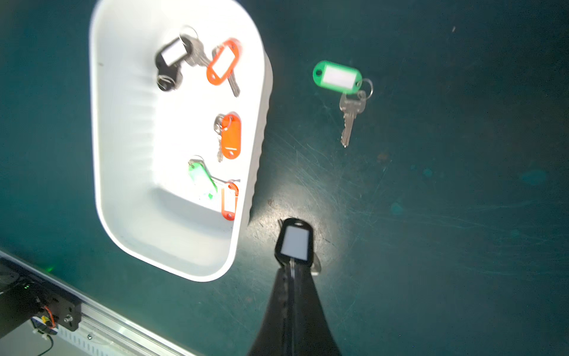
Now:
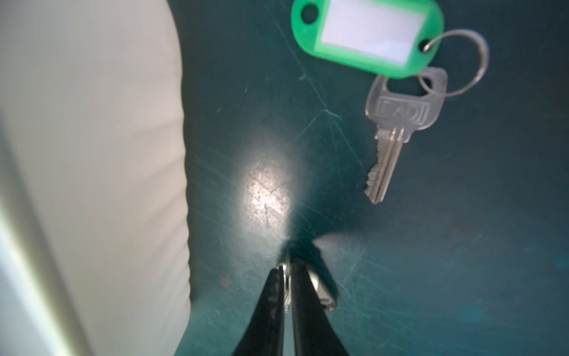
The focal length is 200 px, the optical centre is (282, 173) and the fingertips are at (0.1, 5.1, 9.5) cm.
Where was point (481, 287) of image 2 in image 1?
[399, 190]
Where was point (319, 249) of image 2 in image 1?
[321, 174]
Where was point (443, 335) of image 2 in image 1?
[385, 224]
